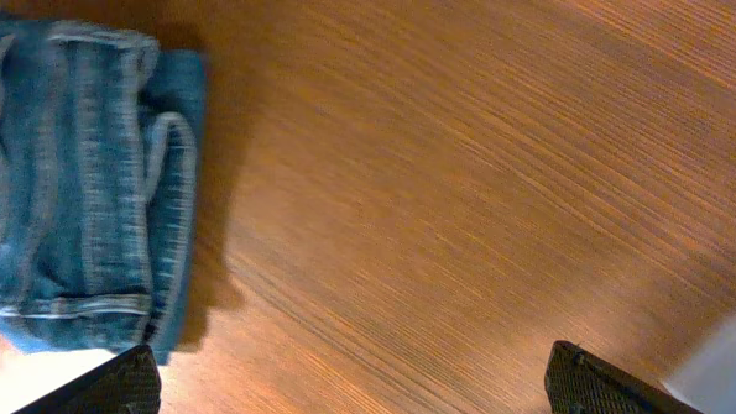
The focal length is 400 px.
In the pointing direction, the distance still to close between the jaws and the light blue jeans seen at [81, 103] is nineteen centimetres.
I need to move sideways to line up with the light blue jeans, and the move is eighteen centimetres left.
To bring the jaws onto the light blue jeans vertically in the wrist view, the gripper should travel three centimetres up.
